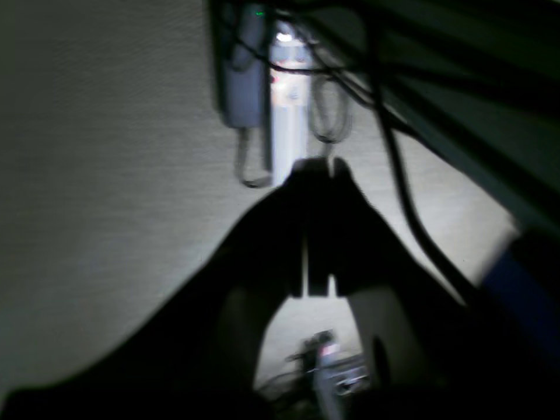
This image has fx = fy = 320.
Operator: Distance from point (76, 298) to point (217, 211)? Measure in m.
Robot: 0.411 meters
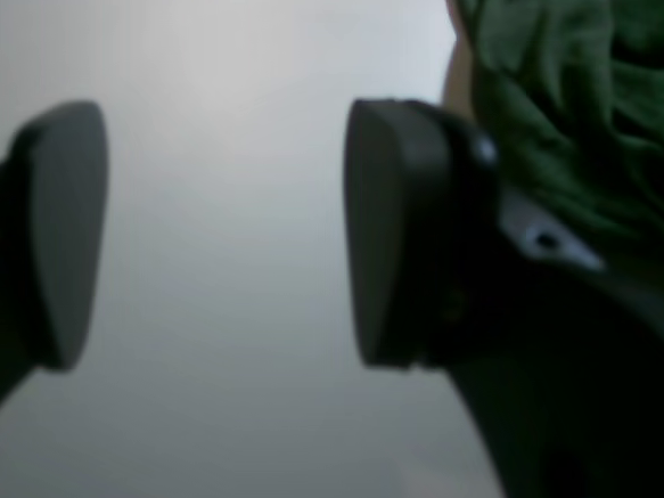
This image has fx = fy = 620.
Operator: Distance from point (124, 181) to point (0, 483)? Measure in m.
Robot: 0.102 meters
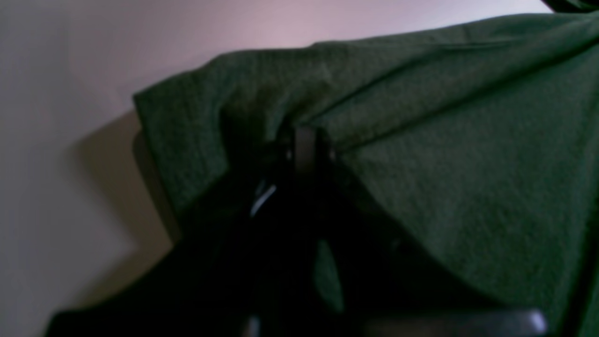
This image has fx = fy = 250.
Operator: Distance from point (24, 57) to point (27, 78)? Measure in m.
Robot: 0.010 meters
